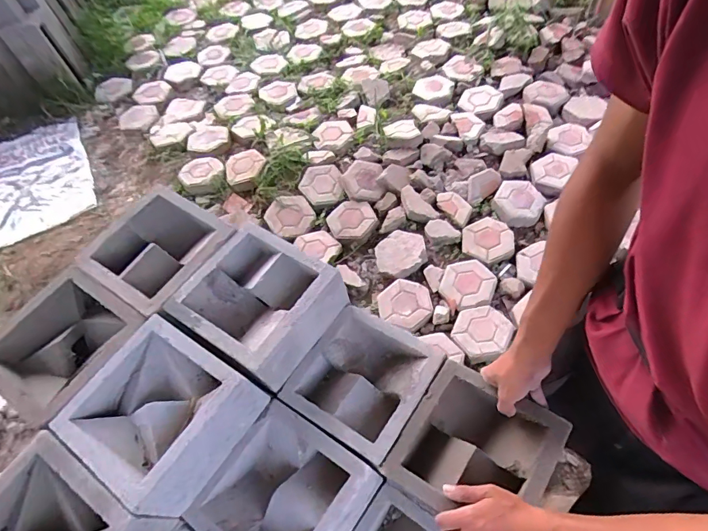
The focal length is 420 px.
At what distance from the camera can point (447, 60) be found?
240.0 cm

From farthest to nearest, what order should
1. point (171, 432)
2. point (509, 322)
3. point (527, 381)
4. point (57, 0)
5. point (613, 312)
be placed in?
1. point (57, 0)
2. point (509, 322)
3. point (171, 432)
4. point (527, 381)
5. point (613, 312)

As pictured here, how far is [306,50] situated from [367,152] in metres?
0.976

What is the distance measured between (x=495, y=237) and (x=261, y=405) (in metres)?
1.264

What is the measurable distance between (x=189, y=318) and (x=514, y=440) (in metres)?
0.517

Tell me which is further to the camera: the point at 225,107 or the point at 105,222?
the point at 225,107

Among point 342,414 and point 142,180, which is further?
point 142,180

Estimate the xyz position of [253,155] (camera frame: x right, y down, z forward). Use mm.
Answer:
(-424, -473, 1946)

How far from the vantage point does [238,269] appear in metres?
0.729

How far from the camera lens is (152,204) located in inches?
31.13

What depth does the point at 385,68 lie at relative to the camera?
239.6 centimetres

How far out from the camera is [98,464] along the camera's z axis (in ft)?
1.846

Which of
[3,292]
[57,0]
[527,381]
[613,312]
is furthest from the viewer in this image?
[57,0]

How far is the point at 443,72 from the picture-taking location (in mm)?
2347

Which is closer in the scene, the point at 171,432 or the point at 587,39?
the point at 171,432

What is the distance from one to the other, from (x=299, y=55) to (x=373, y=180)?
1.087 m

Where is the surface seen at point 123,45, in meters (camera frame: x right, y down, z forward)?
(-1.207, -1.160, 2.483)

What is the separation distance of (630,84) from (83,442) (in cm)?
73.1

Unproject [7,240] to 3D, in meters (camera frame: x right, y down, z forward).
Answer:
(-1.502, -0.097, 2.019)

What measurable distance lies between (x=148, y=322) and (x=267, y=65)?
221.1 cm

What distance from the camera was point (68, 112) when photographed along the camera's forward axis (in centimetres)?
236.2

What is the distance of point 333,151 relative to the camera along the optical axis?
201.8cm

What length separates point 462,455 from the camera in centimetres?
56.5
